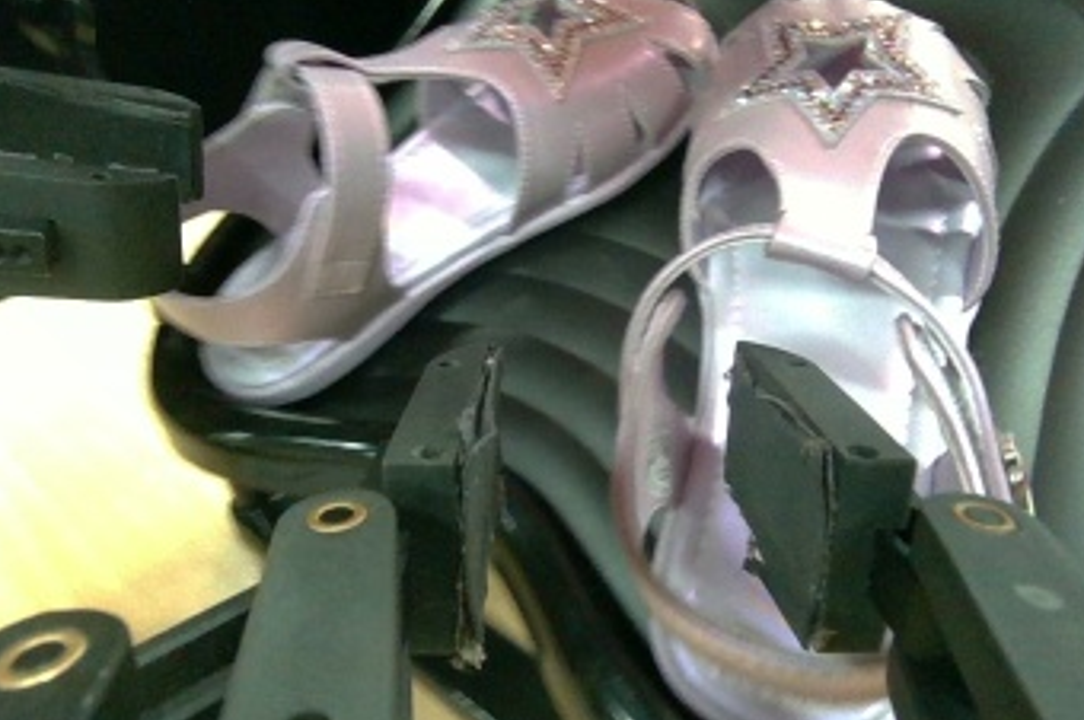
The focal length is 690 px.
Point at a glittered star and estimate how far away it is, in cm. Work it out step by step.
Pixel: (843, 65)
Endpoints: (741, 104), (902, 53)
Apparent span = √((902 - 741)² + (104 - 53)²) = 169 px
True span ≈ 3.6 cm
Depth = focal length × true span / apparent span = 690 × 3.6 / 169 = 14.7 cm
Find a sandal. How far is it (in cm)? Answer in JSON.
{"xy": [556, 81], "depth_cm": 17.9}
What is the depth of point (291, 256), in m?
0.164
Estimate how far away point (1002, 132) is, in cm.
18.3
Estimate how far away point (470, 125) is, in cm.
21.1
